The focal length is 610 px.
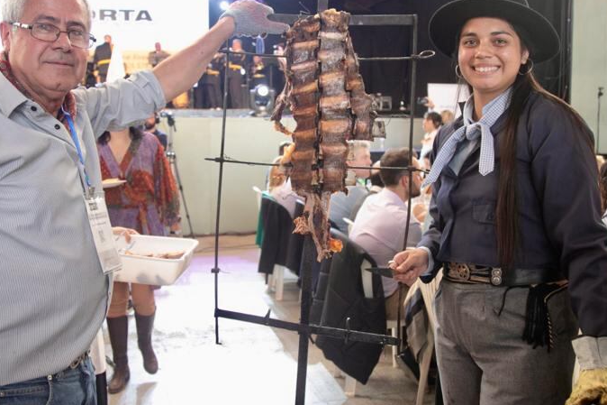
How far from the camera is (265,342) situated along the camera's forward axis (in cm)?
421

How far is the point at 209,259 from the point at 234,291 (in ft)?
4.59

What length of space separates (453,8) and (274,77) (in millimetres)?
12603

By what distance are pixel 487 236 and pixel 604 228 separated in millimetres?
268

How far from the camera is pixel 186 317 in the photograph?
4.72m

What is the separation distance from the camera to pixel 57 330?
48.8 inches

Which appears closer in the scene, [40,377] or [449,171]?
[40,377]

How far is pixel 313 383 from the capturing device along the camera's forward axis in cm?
359

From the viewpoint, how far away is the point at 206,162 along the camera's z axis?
326 inches

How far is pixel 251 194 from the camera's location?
27.9 ft

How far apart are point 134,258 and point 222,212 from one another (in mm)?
5746

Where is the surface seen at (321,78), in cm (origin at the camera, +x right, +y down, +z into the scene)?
(5, -32, 159)

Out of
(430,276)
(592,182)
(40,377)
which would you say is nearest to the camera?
(40,377)

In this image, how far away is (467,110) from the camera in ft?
5.87

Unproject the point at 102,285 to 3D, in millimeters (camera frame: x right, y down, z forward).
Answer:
(-453, 186, 1342)

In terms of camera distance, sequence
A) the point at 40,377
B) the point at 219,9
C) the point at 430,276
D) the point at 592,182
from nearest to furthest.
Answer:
the point at 40,377 → the point at 592,182 → the point at 430,276 → the point at 219,9

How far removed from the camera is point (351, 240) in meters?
3.33

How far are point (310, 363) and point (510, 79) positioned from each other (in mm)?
2664

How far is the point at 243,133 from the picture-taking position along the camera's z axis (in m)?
8.69

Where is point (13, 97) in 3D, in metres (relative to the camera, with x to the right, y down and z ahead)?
(-0.60, -0.22, 1.21)

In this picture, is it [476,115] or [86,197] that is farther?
[476,115]

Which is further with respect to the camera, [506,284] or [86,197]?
[506,284]

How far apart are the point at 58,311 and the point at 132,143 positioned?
7.94 ft
